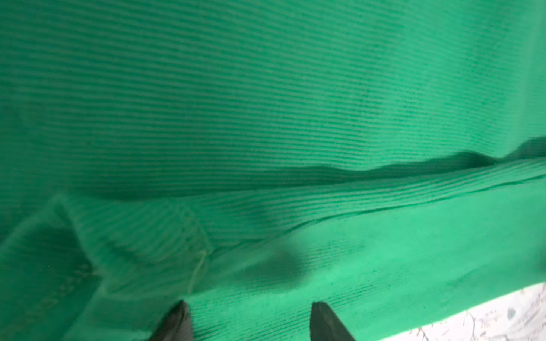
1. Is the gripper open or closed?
Open
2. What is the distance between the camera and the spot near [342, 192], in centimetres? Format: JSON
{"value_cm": 9.2}
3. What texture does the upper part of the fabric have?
Fine ribbed lines
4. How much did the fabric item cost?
The photo can't show that.
